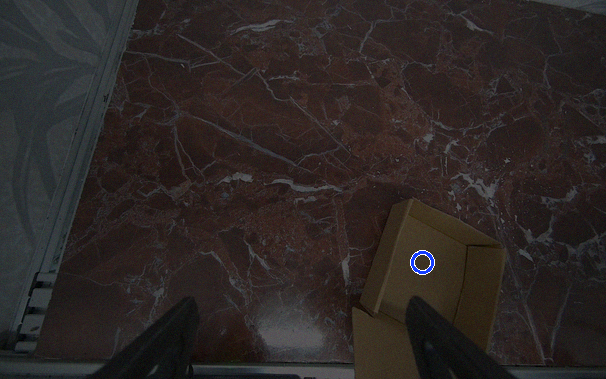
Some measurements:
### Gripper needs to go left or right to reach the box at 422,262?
right

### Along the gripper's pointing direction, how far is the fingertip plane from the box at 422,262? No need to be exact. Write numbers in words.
one hundred eighty-nine millimetres

